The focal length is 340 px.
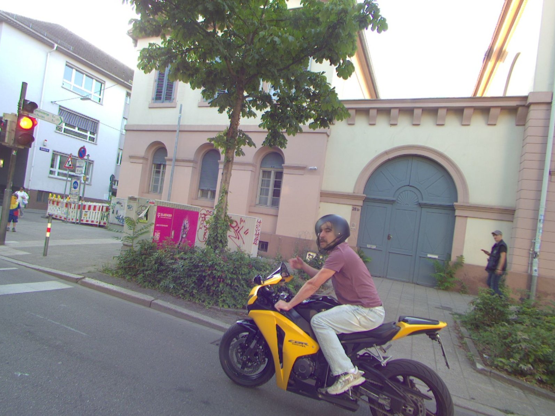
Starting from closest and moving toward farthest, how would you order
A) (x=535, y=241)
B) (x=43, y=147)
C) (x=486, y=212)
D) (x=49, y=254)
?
(x=49, y=254) → (x=535, y=241) → (x=486, y=212) → (x=43, y=147)

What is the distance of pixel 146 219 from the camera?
7364 millimetres

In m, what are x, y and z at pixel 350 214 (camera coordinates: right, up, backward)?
(2.41, -0.22, -11.60)

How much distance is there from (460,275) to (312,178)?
5236 millimetres

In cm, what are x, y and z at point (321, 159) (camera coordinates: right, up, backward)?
(145, 155, -1165)

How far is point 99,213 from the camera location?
15781 millimetres

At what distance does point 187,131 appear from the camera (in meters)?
13.9

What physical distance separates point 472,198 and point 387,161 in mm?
2667

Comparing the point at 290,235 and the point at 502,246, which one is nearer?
the point at 502,246

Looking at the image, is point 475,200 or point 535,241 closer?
point 535,241

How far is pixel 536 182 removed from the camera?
949 centimetres

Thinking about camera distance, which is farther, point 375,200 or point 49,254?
point 375,200

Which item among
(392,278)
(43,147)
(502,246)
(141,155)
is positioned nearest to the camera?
(502,246)

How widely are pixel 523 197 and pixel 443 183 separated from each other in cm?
201

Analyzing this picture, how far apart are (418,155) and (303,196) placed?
379 cm

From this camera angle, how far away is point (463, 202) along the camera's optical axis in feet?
34.3

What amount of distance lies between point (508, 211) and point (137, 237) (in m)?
9.77

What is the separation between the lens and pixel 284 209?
1201 centimetres

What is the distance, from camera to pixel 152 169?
15.0 m

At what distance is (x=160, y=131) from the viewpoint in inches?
568

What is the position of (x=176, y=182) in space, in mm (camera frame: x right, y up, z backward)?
(-4176, 1011, -13898)

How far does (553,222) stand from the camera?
9260mm

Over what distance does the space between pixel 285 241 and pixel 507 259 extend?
6195 mm
